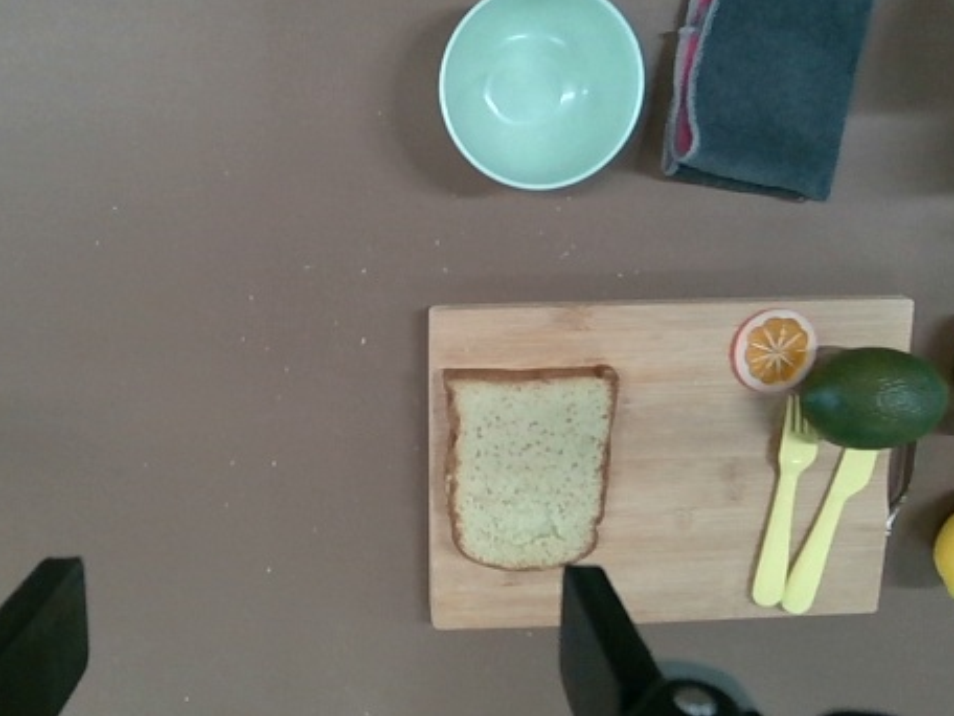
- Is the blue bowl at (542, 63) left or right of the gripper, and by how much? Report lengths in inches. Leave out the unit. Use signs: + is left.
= -4.5
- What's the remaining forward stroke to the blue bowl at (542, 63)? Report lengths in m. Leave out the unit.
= 0.360
